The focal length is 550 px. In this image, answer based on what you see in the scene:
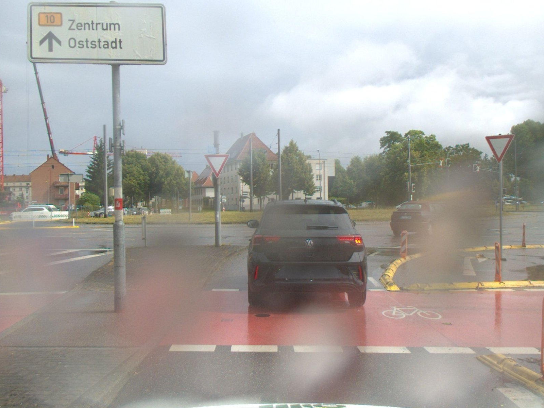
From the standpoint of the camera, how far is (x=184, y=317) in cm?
733

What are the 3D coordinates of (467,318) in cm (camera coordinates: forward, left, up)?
(734, -261, -145)

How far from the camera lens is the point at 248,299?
7.55m

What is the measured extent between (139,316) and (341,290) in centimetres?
275

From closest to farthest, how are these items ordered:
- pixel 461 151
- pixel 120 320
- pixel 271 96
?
pixel 120 320 < pixel 461 151 < pixel 271 96

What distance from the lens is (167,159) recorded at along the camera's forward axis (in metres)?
17.8

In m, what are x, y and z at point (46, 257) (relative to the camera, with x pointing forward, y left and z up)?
(3.70, 1.52, -0.34)

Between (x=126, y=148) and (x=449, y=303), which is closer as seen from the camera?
(x=126, y=148)

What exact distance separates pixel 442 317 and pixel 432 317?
0.62 feet

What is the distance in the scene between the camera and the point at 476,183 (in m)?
15.0

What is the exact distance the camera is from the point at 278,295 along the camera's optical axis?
7.56 m

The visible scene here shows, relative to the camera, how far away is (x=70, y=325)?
11.8ft

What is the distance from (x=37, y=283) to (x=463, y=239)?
583 inches

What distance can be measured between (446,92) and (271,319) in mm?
10099

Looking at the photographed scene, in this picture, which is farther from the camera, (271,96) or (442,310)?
(271,96)

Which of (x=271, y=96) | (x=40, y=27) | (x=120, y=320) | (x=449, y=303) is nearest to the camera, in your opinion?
(x=40, y=27)

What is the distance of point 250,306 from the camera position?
7695 mm

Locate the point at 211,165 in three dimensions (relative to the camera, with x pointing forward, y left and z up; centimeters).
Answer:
(1802, 199, 120)

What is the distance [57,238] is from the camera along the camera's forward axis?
3657 millimetres

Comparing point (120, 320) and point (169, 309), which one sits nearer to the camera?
point (120, 320)

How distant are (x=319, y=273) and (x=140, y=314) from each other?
2.57m

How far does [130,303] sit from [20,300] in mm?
5093

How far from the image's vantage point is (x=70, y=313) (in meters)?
3.62
